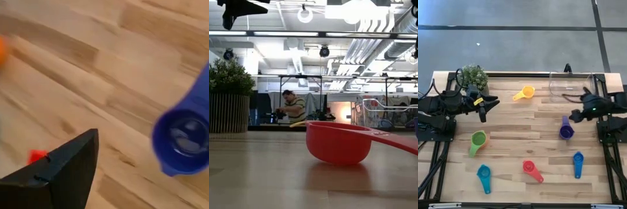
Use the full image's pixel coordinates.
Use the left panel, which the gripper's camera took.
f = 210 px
Operator: I need the distance from the fingertips to the purple cup near (187, 134).
Options: 6.2 inches | 4.2 inches
Robot: 6.2 inches
